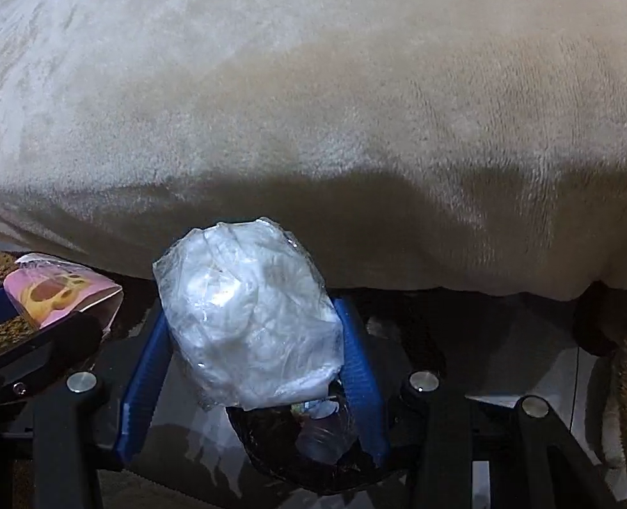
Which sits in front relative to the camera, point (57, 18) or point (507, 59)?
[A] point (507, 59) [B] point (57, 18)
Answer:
[A]
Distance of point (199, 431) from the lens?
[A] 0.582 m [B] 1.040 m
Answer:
[A]
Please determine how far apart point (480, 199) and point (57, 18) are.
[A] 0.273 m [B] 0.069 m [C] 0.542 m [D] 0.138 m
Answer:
[A]
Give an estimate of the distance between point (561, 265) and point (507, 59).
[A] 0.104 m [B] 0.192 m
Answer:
[A]
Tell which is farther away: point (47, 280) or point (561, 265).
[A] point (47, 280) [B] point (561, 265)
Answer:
[B]
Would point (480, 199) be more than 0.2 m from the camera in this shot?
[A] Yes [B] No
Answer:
[B]
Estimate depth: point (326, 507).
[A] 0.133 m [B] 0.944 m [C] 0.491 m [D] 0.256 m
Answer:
[C]
